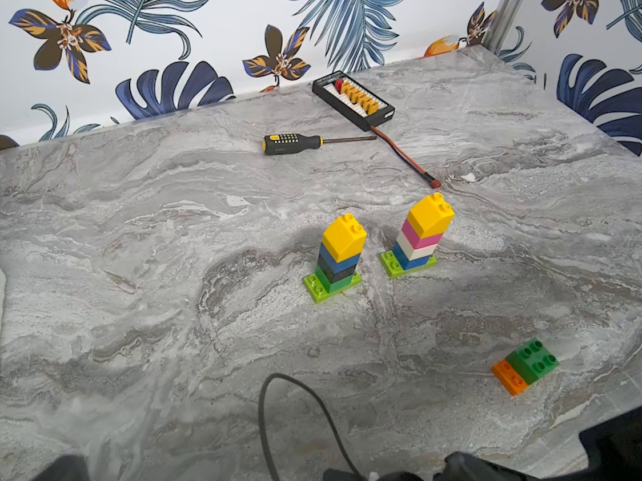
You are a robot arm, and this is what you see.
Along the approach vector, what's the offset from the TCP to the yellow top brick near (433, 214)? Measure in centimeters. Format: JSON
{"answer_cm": 33.0}
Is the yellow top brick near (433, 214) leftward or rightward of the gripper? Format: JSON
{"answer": "right"}
